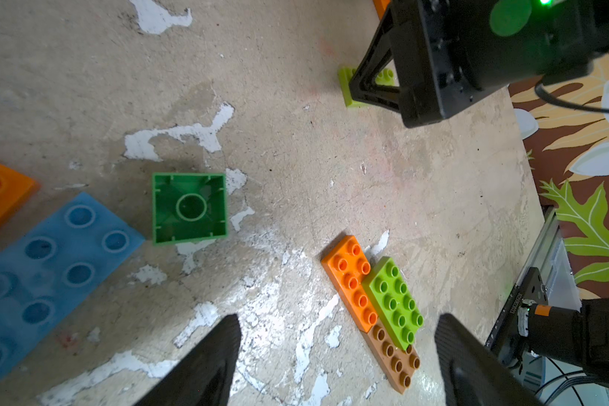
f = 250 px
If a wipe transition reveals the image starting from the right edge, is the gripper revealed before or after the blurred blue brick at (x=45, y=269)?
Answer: Before.
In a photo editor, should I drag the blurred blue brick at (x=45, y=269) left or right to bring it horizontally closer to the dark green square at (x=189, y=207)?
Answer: Right.
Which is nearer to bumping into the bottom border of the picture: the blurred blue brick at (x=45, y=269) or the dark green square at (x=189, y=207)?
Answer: The blurred blue brick.
